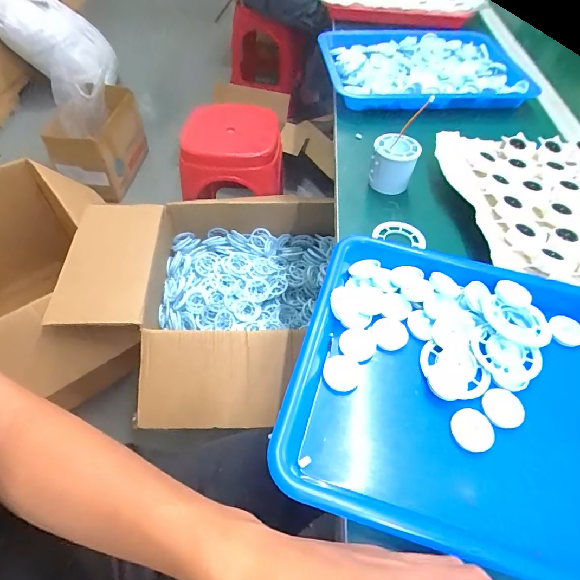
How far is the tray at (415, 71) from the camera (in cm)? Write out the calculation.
Opposite edges: (328, 75), (528, 76)
Actual size: about 36.0 cm
Size in pixels = sqrt((528 - 328)^2 + (76 - 75)^2) = 200 px
Focal length: about 380 px
Depth = focal length * actual size / size in pixels = 380 * 36.0 / 200 = 68.4 cm
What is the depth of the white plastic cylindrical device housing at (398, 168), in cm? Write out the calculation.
Opposite edges: (395, 133), (395, 195)
Actual size: about 7.7 cm
Size in pixels = 195 - 133 = 62 px
Depth = focal length * actual size / size in pixels = 380 * 7.7 / 62 = 47.2 cm
